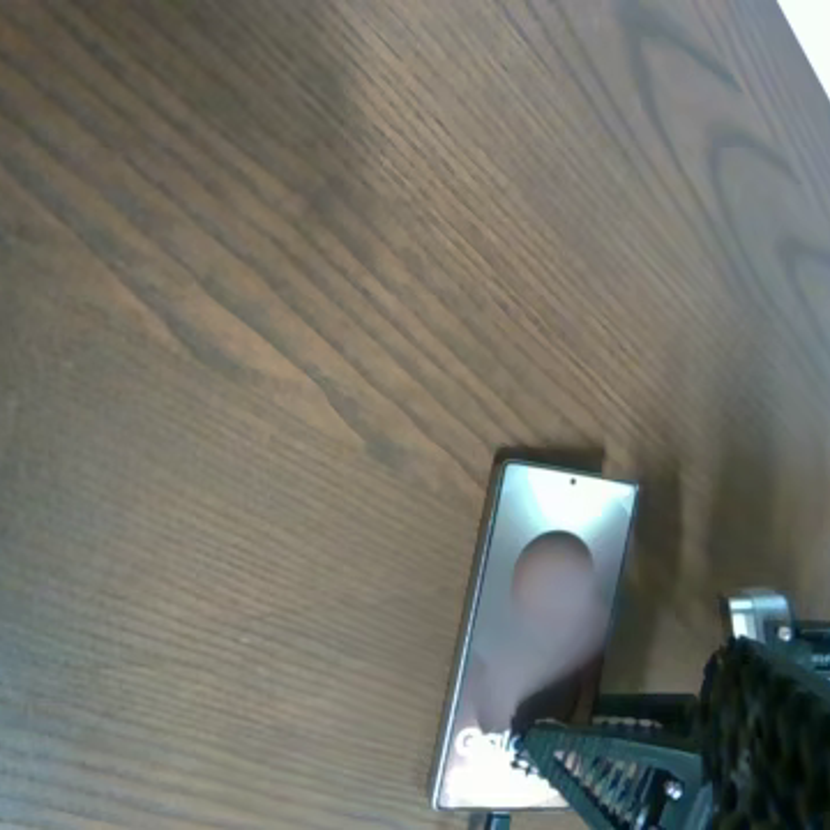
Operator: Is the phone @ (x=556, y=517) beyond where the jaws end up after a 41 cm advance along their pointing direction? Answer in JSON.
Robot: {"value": false}
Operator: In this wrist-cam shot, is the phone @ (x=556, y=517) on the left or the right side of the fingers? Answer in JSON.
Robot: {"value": "right"}
